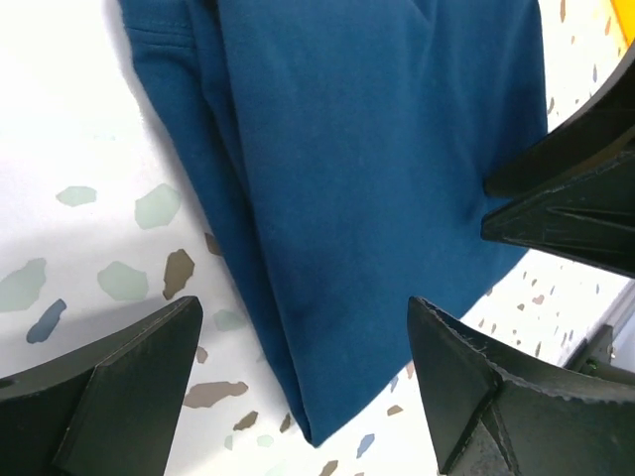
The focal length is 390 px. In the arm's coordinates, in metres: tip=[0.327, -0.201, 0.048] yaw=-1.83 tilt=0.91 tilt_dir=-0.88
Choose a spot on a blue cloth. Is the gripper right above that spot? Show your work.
Blue cloth: at (340, 129)
Spot straight below the gripper: (280, 295)
Error right in the image ≈ 0.030 m
Error up in the image ≈ 0.069 m
Image right, in the arm's axes = (cos(yaw), sin(yaw)) = (cos(-1.83), sin(-1.83)) = (-0.256, -0.967)
Image up, in the arm's axes = (-sin(yaw), cos(yaw)) = (0.967, -0.256)
Move = error right · image right + error up · image up = 0.030 · (-0.256, -0.967) + 0.069 · (0.967, -0.256) = (0.059, -0.047) m
Target = tip + move = (0.327, -0.201) + (0.059, -0.047) = (0.386, -0.248) m
Distance to move = √(0.059² + (-0.047)²) = 0.075 m
Lined up (within 0.02 m)? 0.075 ≥ 0.02, so no
